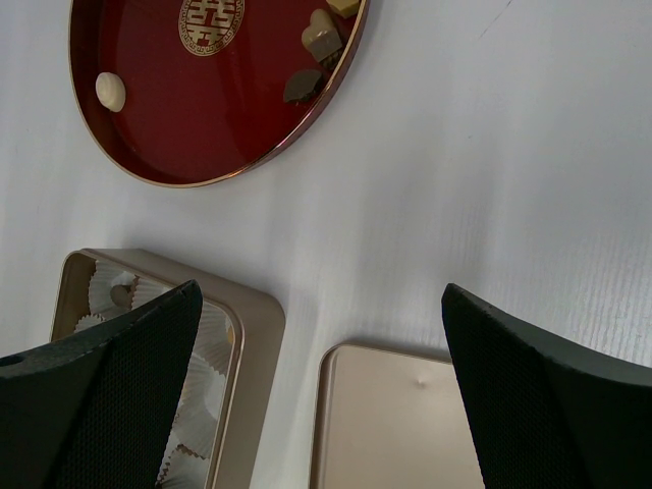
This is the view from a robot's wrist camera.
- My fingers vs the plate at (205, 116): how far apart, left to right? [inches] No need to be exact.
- About 4in left.
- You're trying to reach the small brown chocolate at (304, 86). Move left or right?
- Left, I think.
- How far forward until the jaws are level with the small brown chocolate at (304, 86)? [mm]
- 187mm from the fingertips.
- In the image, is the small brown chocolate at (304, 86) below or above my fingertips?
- In the image, the small brown chocolate at (304, 86) is above the fingertips.
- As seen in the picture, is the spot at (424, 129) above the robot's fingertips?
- Yes.
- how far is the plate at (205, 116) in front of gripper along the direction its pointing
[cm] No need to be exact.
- 21cm ahead.
